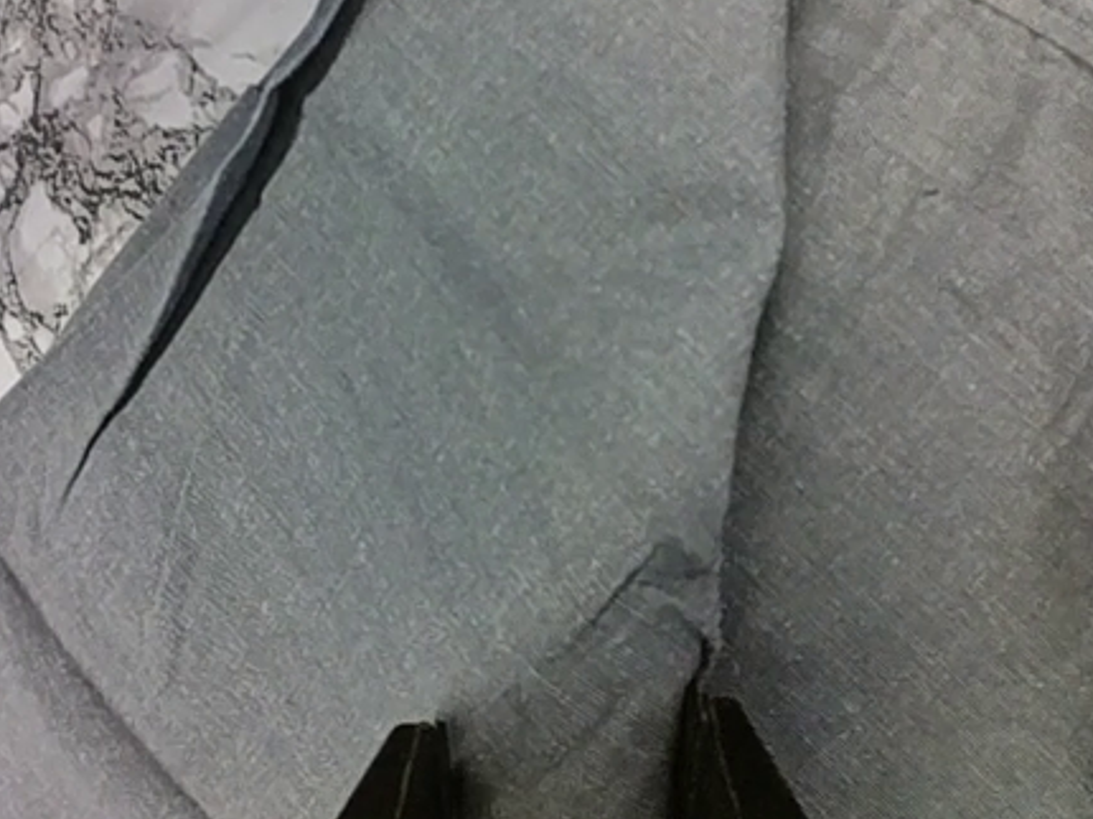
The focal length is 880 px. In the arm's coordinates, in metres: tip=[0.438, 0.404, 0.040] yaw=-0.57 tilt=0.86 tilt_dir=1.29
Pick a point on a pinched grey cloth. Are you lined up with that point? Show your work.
Pinched grey cloth: pixel (990, 273)
Spot straight below the gripper: (551, 756)
Error right in the image ≈ 0.063 m
Error up in the image ≈ 0.059 m
Image right, in the arm's axes = (cos(yaw), sin(yaw)) = (cos(-0.57), sin(-0.57)) = (0.842, -0.540)
Image up, in the arm's axes = (-sin(yaw), cos(yaw)) = (0.540, 0.842)
Move = error right * image right + error up * image up = 0.063 * (0.842, -0.540) + 0.059 * (0.540, 0.842) = (0.085, 0.016) m
Goal = tip + move = (0.438, 0.404) + (0.085, 0.016) = (0.523, 0.420) m
Distance to move = sqrt(0.085^2 + 0.016^2) = 0.086 m
Lined up (within 0.02 m)? 0.086 >= 0.02, so no
